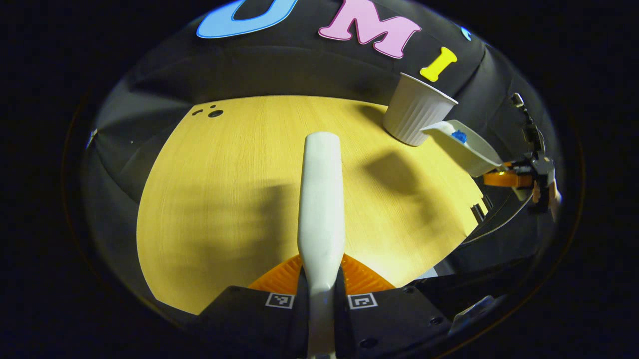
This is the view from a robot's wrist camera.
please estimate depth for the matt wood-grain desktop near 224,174 Close to 10.7 in.
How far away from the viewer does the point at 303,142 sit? Approximately 14.7 in.
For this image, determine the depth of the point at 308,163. Estimated at 5.4 in.
